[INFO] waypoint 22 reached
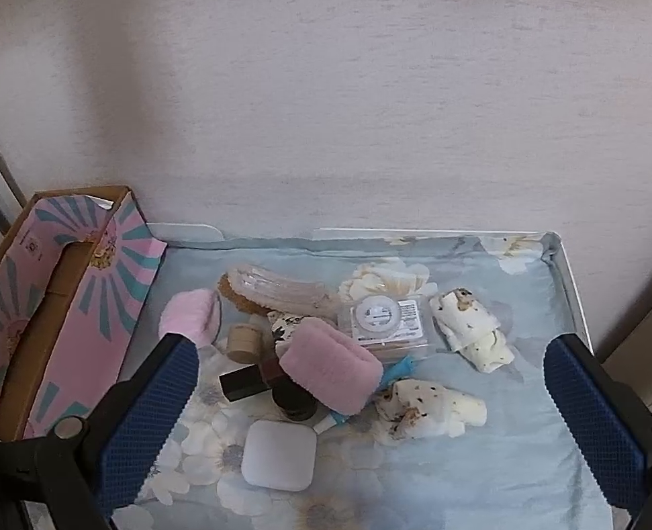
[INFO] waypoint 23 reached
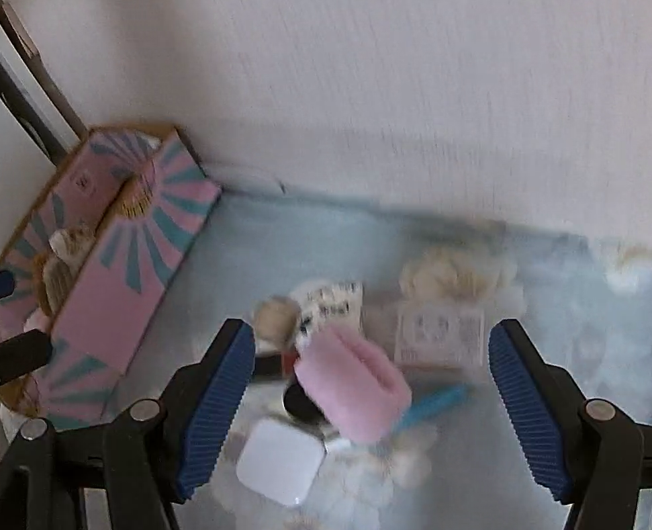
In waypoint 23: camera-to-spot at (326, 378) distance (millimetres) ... 251
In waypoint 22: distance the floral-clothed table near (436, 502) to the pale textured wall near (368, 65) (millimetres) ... 343
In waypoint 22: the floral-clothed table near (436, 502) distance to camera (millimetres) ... 280
